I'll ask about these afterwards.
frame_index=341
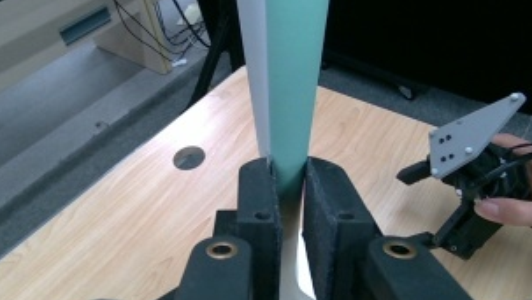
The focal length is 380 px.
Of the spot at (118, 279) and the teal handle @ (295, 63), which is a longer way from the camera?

The spot at (118, 279)

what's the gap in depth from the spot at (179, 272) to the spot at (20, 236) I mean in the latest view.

78.0 centimetres

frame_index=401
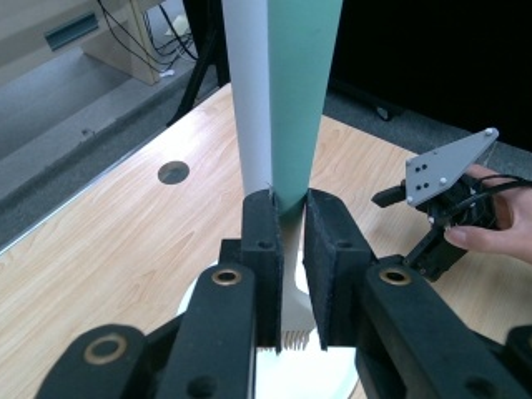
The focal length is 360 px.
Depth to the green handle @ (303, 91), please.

7.4 centimetres

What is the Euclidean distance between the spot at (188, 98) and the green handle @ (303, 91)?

143.5 centimetres

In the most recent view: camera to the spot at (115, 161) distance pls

140.5 centimetres

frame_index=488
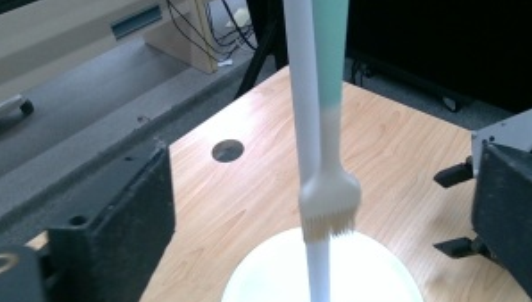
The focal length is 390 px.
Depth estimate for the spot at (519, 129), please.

32.6 centimetres

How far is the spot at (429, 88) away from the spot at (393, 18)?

31.2 centimetres

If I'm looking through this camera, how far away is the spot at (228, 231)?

48.9 centimetres

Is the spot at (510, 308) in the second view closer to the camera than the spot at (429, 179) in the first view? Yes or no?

Yes

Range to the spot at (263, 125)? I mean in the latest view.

62.4 centimetres

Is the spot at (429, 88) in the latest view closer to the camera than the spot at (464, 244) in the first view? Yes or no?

No

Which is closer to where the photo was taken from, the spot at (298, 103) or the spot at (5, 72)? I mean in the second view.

The spot at (298, 103)

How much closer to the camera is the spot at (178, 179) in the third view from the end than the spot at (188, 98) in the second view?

87.5 centimetres

